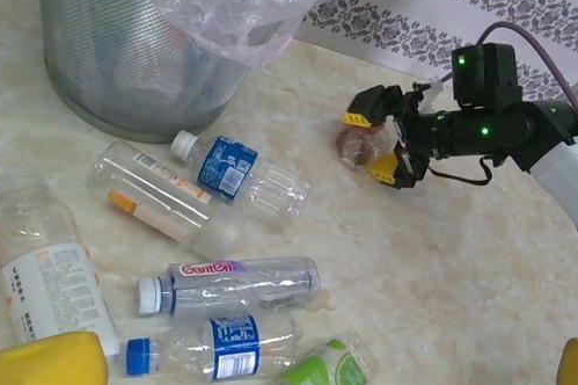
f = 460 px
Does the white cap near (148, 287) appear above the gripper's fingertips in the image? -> Yes.
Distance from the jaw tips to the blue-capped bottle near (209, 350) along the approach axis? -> Moving straight along its axis, the tool tip reaches the level of the blue-capped bottle near (209, 350) after 22.8 cm.
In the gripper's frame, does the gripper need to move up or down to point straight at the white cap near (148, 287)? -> To aim directly at the white cap near (148, 287), the end effector must shift, in its own frame, down.
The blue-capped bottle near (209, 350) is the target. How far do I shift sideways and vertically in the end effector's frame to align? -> In the gripper's frame, pointing the fingers straight at the blue-capped bottle near (209, 350) calls for a shift of 10.7 cm to the left and 22.9 cm down.
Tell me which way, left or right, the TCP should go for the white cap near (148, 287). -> Horizontally, the white cap near (148, 287) is offset from the gripper to the left.
